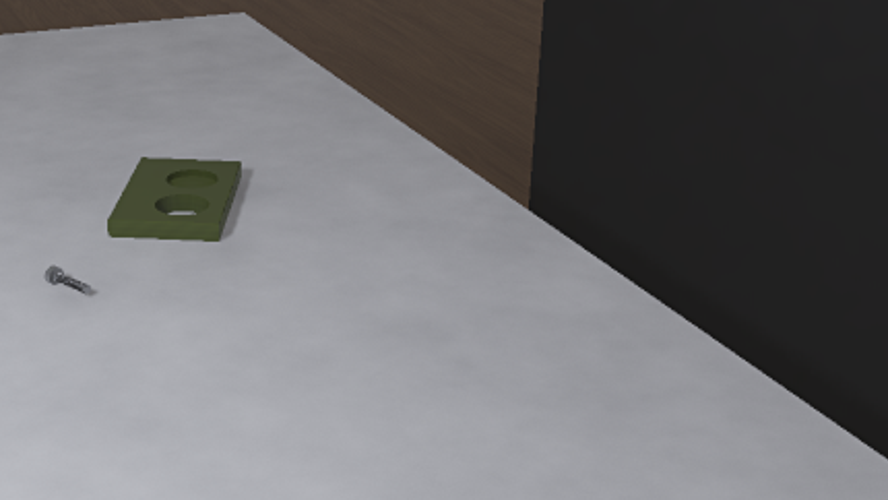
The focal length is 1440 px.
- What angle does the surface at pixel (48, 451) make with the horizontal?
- 0°
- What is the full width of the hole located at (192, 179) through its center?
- 1.2in
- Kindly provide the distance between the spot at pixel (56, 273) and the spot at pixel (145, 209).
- 3.4in
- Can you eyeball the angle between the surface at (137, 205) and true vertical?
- 90°
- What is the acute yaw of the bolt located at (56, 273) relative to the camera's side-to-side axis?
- 36°
